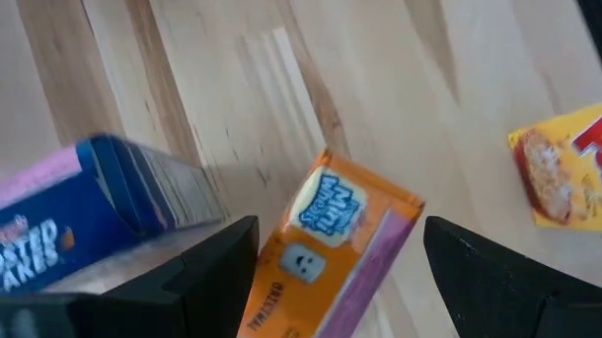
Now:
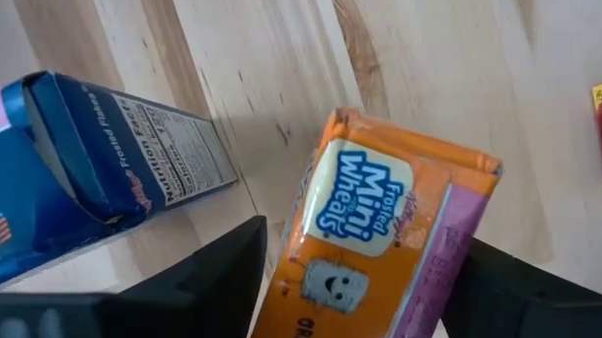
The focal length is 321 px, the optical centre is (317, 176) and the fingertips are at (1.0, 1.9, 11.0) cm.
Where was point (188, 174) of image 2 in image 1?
[188, 207]
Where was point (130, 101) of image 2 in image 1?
[150, 153]
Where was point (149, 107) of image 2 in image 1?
[160, 157]
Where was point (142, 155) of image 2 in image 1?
[160, 190]
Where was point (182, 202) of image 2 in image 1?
[185, 227]
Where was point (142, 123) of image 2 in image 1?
[157, 168]
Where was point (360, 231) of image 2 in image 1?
[326, 228]
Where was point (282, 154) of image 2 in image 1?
[263, 193]
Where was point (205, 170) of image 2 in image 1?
[200, 206]
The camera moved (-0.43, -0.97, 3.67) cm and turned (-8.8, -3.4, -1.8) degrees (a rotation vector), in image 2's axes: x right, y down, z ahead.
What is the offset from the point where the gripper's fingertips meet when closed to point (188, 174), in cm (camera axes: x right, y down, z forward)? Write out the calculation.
Match in image 1: (188, 207)
Lens distortion: small
With the camera's turn undone = (188, 207) rotated by (8.8, 3.4, 1.8) degrees = (210, 154)
Shift in x = 210 - 188 = 22 px
Pixels from centre = 210 - 317 = -107 px
Depth = (focal length · move right - pixels from centre · move ahead) / shift = (321 · (-0.43) - (-107) · 3.67) / 22 = (-138.03 - (-392.69)) / 22 = 254.66 / 22 = 11.6 cm
Right of the camera = (x - centre x) · depth / focal length = (188 - 317) · 11.6 / 321 = -4.7 cm
Down from the camera = (y - centre y) · depth / focal length = (174 - 176) · 11.6 / 321 = -0.1 cm
Offset = (right, down, depth) - fingertips = (-4.7, -0.1, 11.6) - (1.0, 1.9, 11.0) = (-5.7, -2.0, 0.6) cm
Between the fingers? no
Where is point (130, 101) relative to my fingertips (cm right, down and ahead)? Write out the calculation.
Match in image 1: (150, 153)
Lens distortion: small
With the camera's turn undone = (150, 153) rotated by (8.8, 3.4, 1.8) degrees = (171, 99)
Shift in x = 171 - 130 = 41 px
Pixels from centre = 171 - 317 = -146 px
Depth = (focal length · move right - pixels from centre · move ahead) / shift = (321 · (-0.43) - (-146) · 3.67) / 41 = (-138.03 - (-535.82)) / 41 = 397.79 / 41 = 9.7 cm
Right of the camera = (x - centre x) · depth / focal length = (130 - 317) · 9.7 / 321 = -5.7 cm
Down from the camera = (y - centre y) · depth / focal length = (101 - 176) · 9.7 / 321 = -2.3 cm
Offset = (right, down, depth) - fingertips = (-5.7, -2.3, 9.7) - (1.0, 1.9, 11.0) = (-6.7, -4.2, -1.3) cm
Between the fingers? no
